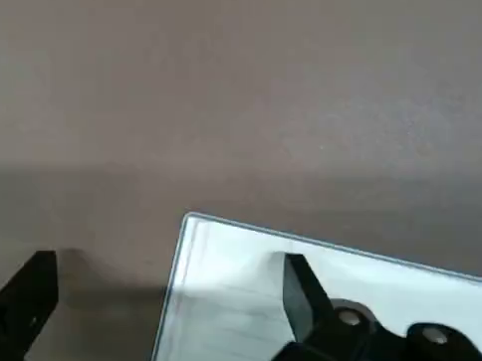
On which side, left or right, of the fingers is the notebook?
Right.
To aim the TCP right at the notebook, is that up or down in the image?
Down.
